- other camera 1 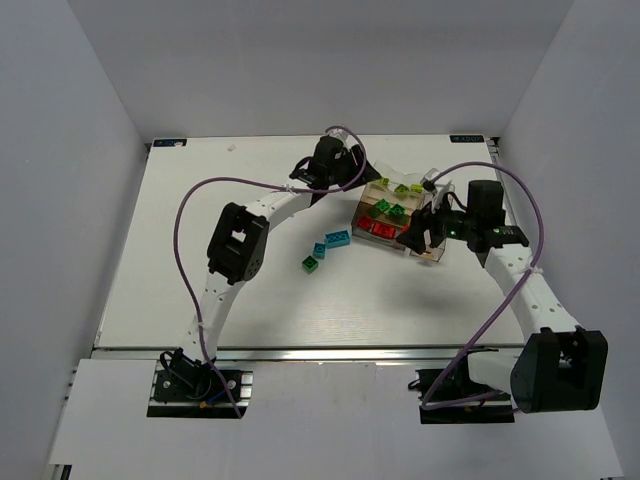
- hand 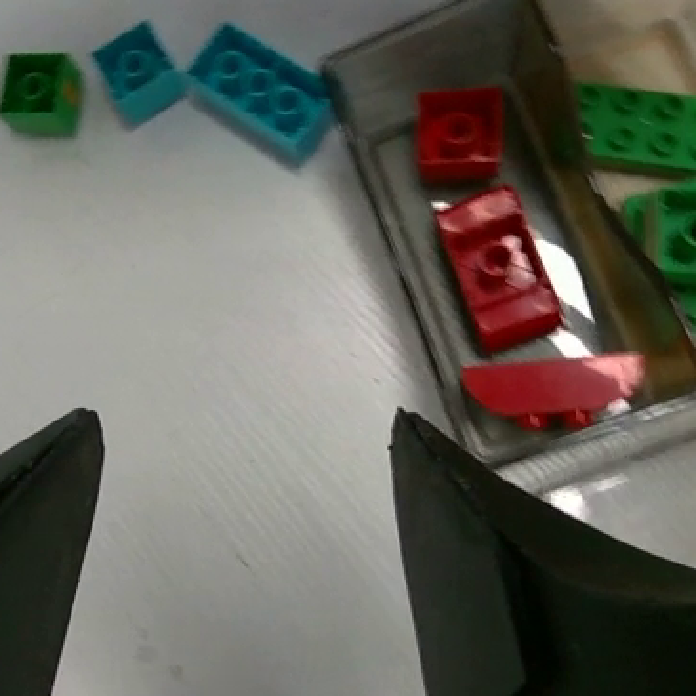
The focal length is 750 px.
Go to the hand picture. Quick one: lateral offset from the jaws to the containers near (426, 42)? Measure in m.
Right 0.061 m
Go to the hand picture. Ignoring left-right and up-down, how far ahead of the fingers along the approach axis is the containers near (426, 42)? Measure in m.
0.184 m
